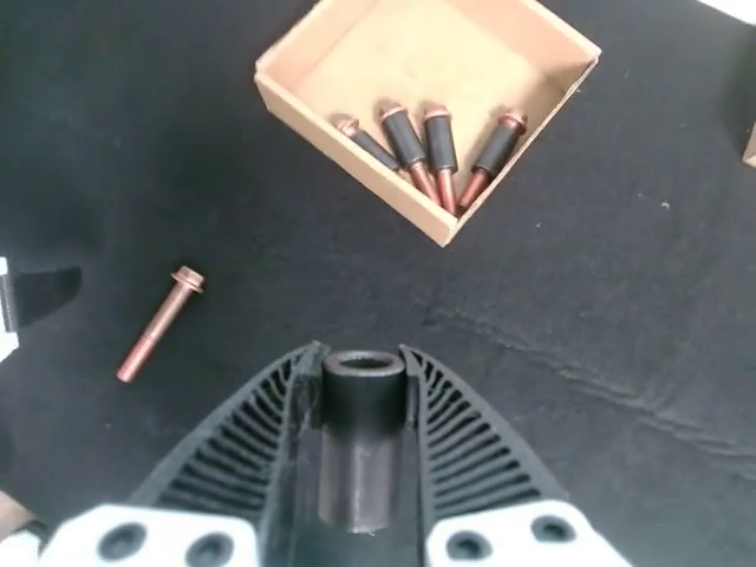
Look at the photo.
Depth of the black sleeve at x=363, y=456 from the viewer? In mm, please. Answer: Depth: 125 millimeters.
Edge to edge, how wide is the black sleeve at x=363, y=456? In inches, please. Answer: About 0.8 inches, judging by the image.
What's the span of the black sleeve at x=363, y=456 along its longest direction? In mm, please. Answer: Around 43 millimeters long.
